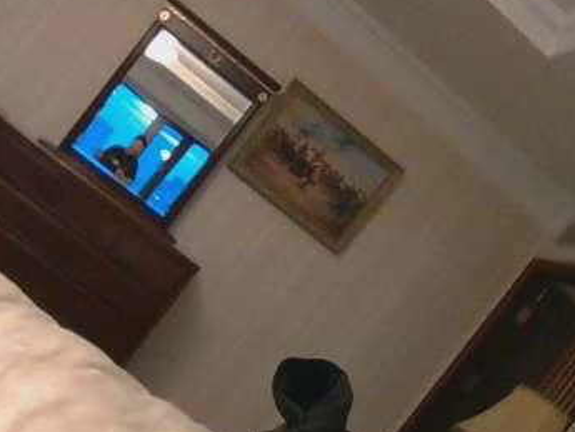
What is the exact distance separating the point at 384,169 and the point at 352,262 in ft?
1.788

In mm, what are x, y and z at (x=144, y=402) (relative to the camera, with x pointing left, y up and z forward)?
(334, -438, 1495)

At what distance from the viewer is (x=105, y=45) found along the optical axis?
11.179 feet

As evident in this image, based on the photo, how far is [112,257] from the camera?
2.987 metres

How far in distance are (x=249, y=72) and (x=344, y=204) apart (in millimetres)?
866

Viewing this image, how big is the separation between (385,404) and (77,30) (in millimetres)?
2619

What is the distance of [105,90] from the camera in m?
3.380

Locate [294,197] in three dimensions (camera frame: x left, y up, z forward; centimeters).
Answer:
(-3.7, 9.0, 362.9)

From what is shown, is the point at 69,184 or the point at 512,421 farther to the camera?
the point at 69,184

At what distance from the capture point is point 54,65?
336.0cm

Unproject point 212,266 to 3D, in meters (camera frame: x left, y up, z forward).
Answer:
(0.403, -0.277, 3.549)

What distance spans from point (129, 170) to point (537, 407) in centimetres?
223.1

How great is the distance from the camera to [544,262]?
3761mm

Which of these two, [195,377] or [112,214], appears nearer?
[112,214]

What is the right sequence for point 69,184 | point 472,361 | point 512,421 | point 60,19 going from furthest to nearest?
point 472,361
point 60,19
point 69,184
point 512,421

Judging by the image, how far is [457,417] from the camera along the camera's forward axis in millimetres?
3533

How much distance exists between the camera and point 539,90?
3.170 m

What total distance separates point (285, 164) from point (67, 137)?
113.7 centimetres

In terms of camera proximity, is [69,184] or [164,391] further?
[164,391]

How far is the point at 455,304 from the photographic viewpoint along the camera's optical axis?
151.12 inches

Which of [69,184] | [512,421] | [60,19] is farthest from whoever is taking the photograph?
[60,19]

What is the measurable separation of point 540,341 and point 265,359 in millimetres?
1477

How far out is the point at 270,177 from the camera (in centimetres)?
359.9
